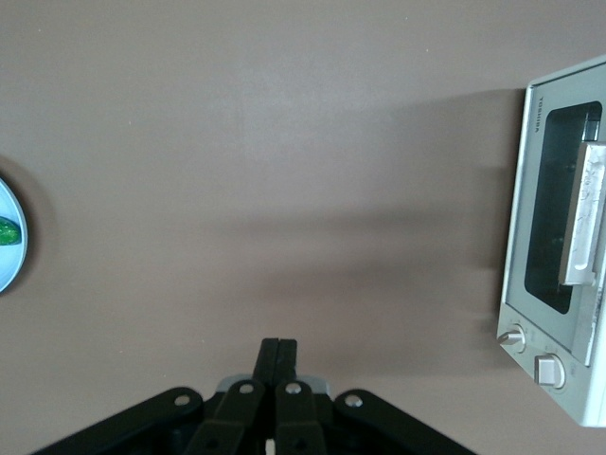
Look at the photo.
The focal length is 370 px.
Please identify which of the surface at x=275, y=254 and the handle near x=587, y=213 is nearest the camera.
The handle near x=587, y=213

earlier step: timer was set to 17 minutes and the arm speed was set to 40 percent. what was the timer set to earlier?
17 minutes

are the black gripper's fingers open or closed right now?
the gripper looks closed, with its fingertips together.

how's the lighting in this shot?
fairly dim, with soft shadows

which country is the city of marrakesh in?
morocco

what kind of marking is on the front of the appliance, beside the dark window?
small dark lettering

